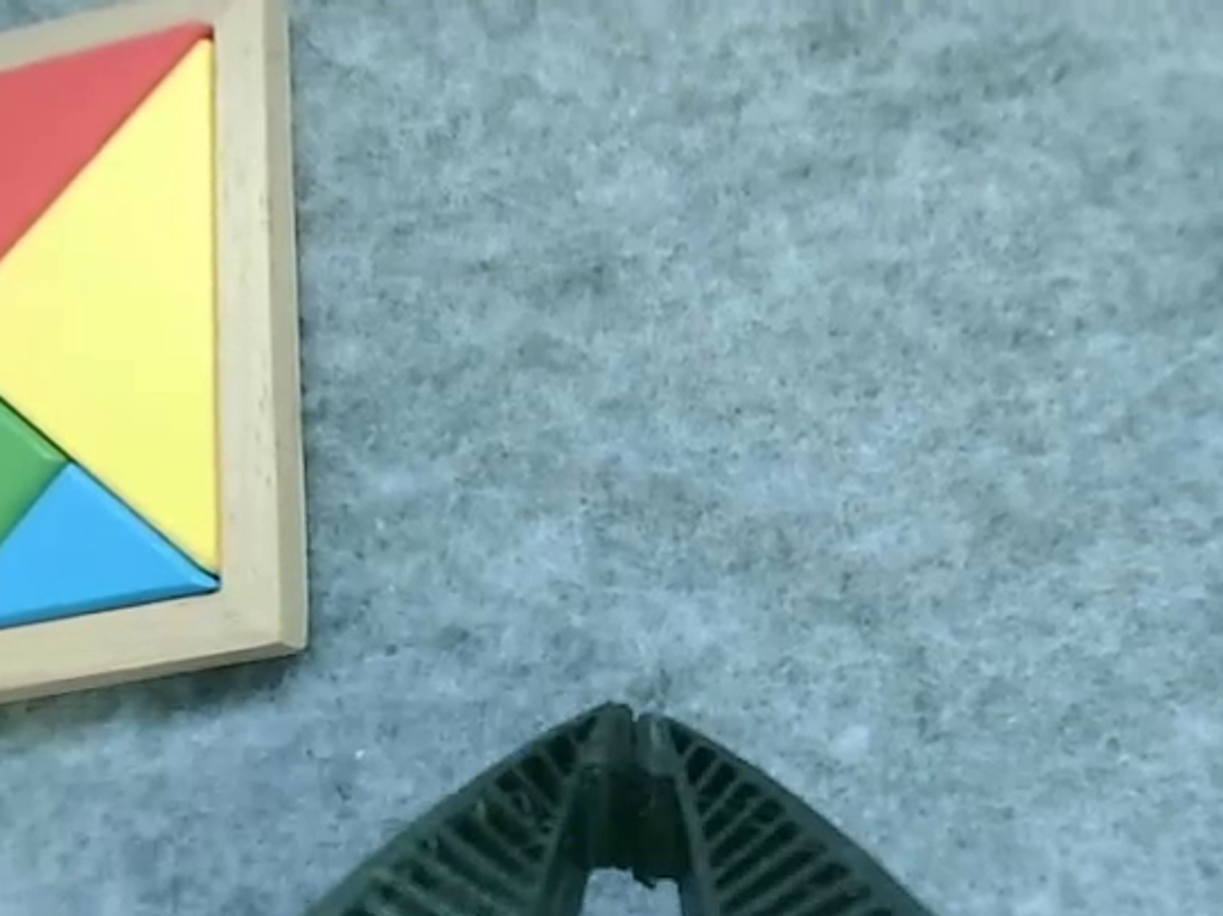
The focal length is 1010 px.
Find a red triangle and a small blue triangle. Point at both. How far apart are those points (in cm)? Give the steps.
Red triangle: pixel (34, 122), depth ≈ 17.4 cm
Small blue triangle: pixel (80, 553), depth ≈ 15.4 cm
Gap in the image plane ≈ 7.6 cm
Depth gap = 17.4 − 15.4 = 2.0 cm
Distance = √(gap in the image plane² + depth gap²) = √(7.6² + 2.0²) = 7.9 cm
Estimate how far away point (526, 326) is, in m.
0.162
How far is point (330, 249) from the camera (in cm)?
17.1
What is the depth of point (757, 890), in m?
0.096
